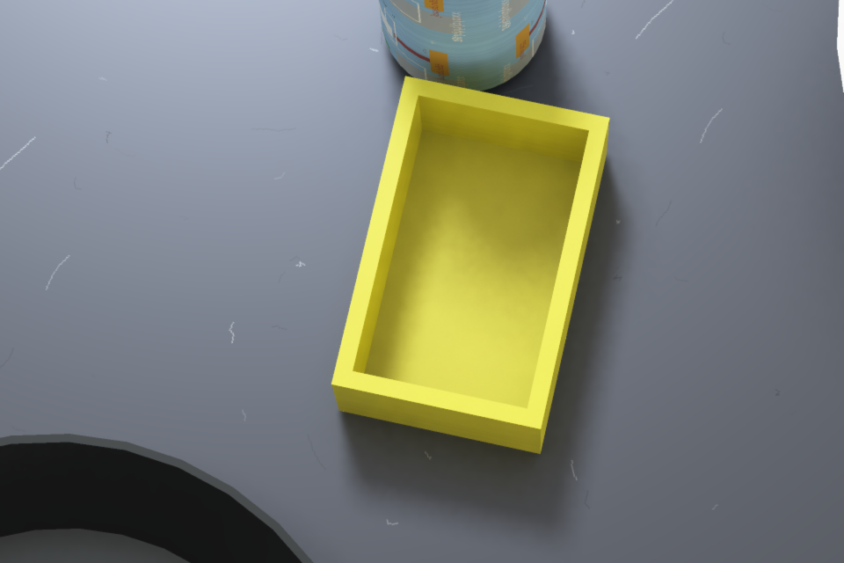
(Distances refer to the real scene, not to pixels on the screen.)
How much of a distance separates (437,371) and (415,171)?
0.078 metres

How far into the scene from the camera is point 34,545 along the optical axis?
3.611 feet

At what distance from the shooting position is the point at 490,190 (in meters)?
1.130

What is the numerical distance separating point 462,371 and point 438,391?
4.5cm

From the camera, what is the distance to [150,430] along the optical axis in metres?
1.114

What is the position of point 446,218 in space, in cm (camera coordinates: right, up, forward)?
(0.9, 2.4, 112.8)

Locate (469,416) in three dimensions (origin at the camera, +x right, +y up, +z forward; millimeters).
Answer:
(17, -48, 1071)

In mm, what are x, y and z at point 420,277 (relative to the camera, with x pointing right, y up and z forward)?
(0, 1, 1123)

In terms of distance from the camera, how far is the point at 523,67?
113.8 cm

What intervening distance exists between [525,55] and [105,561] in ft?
0.803

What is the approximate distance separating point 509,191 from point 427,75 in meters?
0.053

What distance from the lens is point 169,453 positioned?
3.648 ft

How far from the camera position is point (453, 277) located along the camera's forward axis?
1.122 meters

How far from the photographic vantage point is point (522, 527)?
3.609 feet

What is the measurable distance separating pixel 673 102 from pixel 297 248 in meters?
0.153

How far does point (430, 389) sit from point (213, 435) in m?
0.094

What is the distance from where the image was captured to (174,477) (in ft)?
3.506

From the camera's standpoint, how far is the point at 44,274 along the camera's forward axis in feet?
3.711
